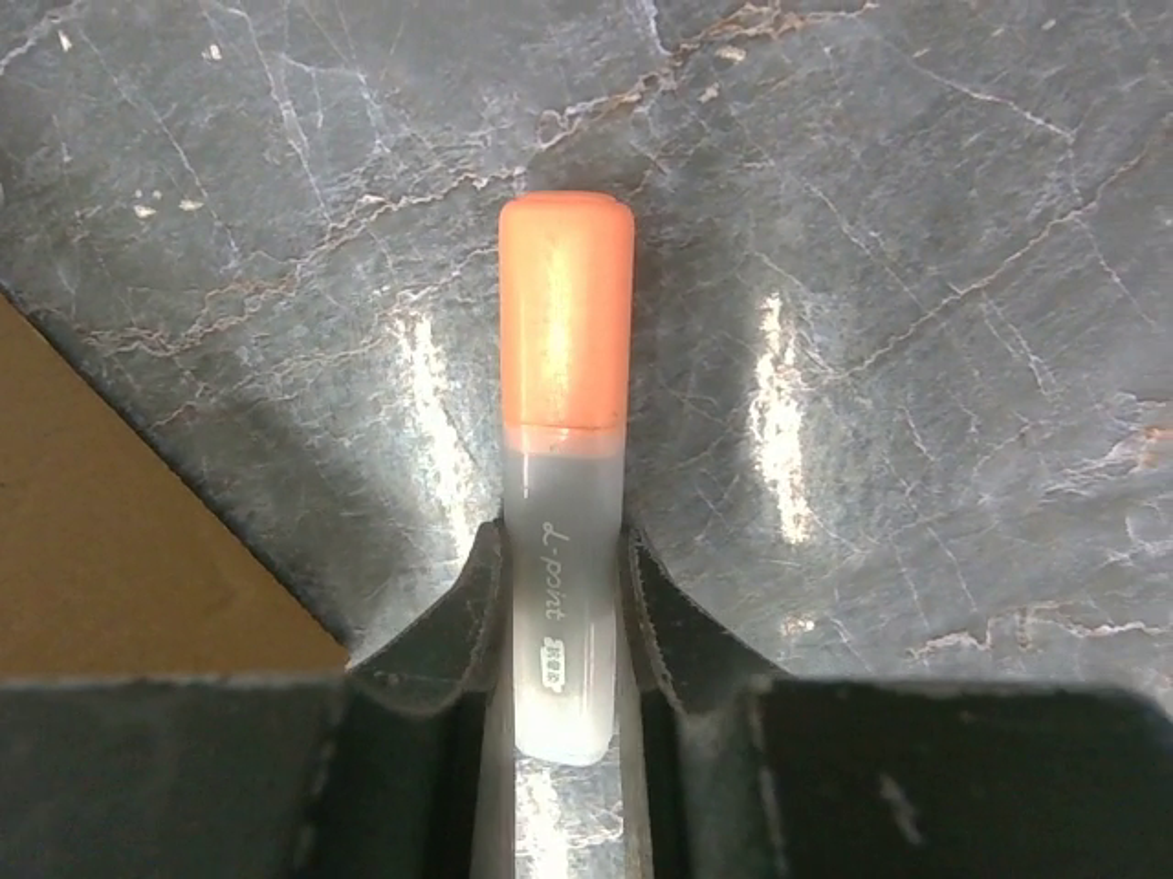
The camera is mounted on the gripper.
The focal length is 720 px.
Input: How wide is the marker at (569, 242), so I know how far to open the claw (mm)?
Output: In reality, the marker at (569, 242) is 22mm wide.
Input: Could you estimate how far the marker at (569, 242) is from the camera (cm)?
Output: From the lens, the marker at (569, 242) is about 11.8cm away.
